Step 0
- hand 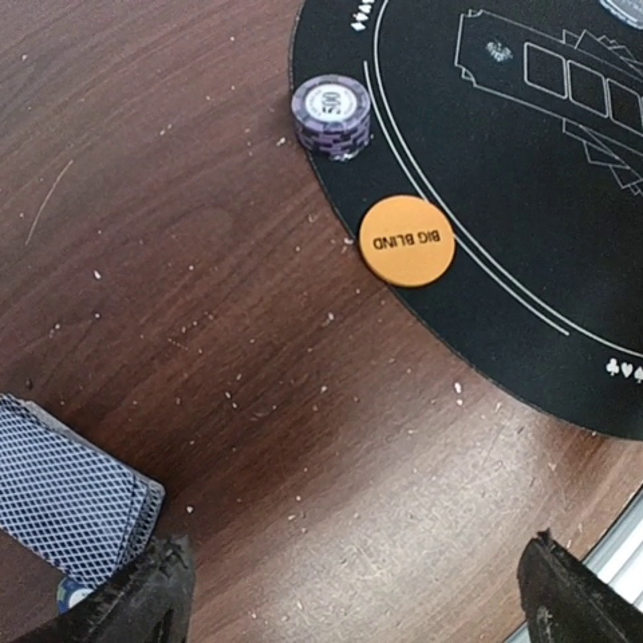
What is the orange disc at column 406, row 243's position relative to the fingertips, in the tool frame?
right: 0.024 metres / up: 0.035 metres / forward: 0.156 metres

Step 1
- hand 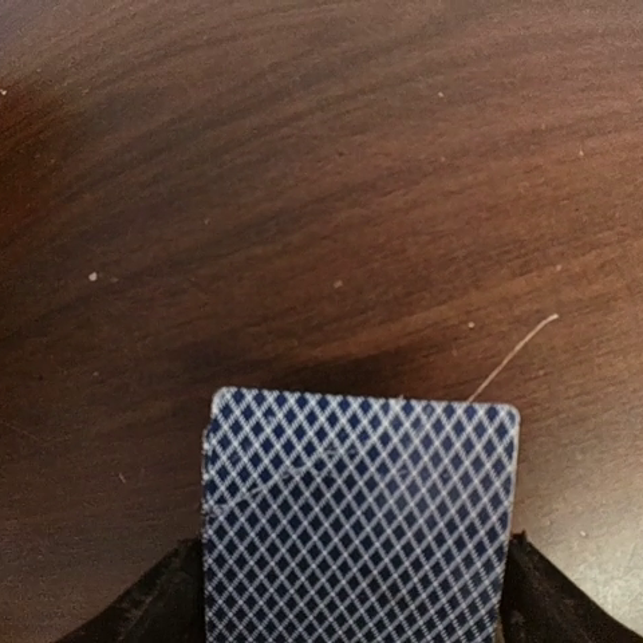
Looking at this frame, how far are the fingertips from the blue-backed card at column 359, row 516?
about 0.026 metres

